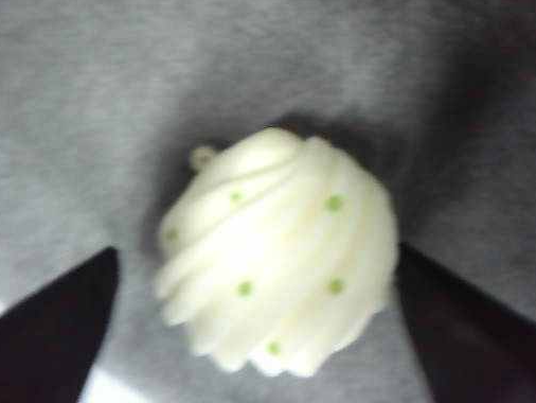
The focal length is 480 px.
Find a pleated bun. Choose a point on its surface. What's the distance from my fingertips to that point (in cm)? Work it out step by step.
Where the fingertips would meet: pixel (259, 261), depth ≈ 12.3 cm
Pleated bun: pixel (279, 249), depth ≈ 9.8 cm
Forward = object depth − fingertip depth = 9.8 − 12.3 = -2.5 cm
Right of the fingertips ≈ 0.4 cm
Down from the fingertips ≈ -0.8 cm
Total distance = √(forward² + right² + down²) = √((-2.5)² + 0.4² + (-0.8)²) = 2.7 cm
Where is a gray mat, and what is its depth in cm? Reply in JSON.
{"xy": [68, 53], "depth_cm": 12.2}
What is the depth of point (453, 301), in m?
0.09
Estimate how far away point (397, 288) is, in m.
0.12
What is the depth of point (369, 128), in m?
0.12
